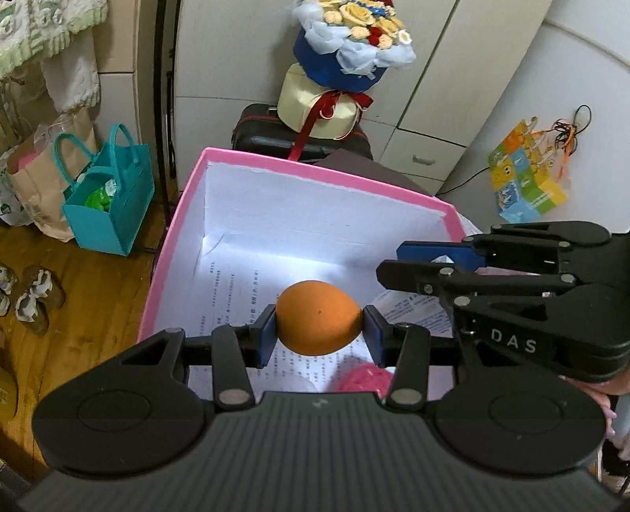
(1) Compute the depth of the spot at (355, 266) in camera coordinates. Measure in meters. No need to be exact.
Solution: 0.29
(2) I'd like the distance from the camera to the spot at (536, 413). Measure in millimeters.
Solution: 44
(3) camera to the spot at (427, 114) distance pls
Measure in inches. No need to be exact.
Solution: 34
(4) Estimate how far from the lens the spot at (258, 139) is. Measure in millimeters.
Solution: 645
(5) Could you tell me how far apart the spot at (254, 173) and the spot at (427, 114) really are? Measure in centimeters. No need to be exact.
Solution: 87
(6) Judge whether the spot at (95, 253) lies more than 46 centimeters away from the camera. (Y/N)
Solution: Y
